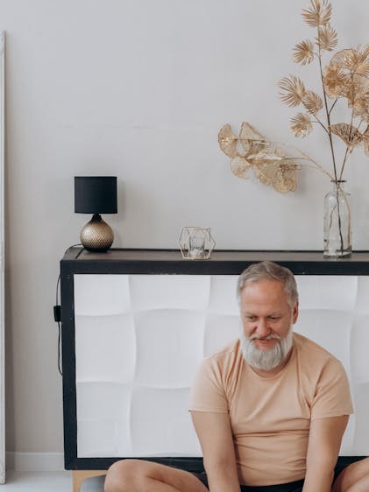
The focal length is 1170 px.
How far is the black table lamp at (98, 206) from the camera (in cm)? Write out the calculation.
Endpoints: (95, 176), (95, 251)
Real size ≈ 28.7 cm
Apparent size = 251 - 176 = 75 px
Distance = focal length * real size / apparent size = 1170 * 28.7 / 75 = 447.7 cm
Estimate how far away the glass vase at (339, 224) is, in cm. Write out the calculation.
Endpoints: (337, 181), (337, 258)
Real size ≈ 30.1 cm
Apparent size = 258 - 181 = 77 px
Distance = focal length * real size / apparent size = 1170 * 30.1 / 77 = 457.4 cm
